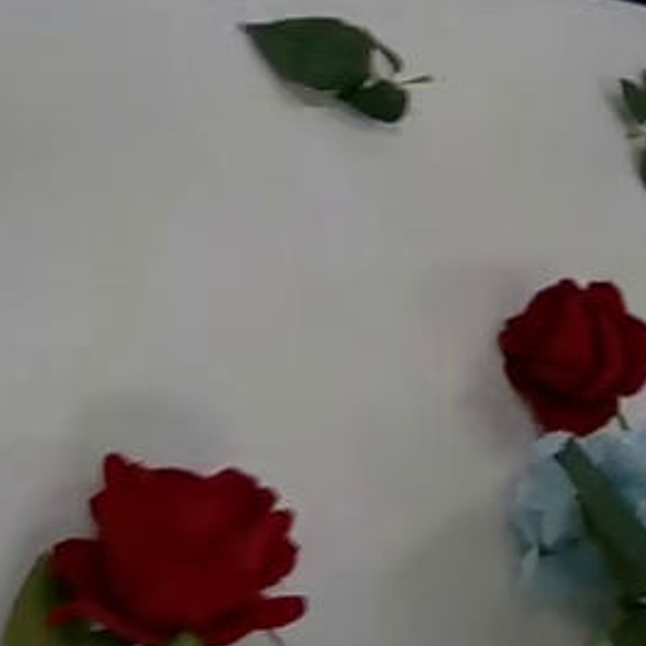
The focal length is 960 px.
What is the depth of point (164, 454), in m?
0.411
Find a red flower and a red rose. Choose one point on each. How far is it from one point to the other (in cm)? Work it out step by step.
Red flower: at (157, 554), depth ≈ 33.3 cm
Red rose: at (571, 359), depth ≈ 54.9 cm
Gap across the image ≈ 19.5 cm
Depth gap = 54.9 − 33.3 = 21.6 cm
Straight-line distance = √(gap across the image² + depth gap²) = √(19.5² + 21.6²) = 29.1 cm
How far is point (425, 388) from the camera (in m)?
0.531
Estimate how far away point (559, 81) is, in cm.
72.4
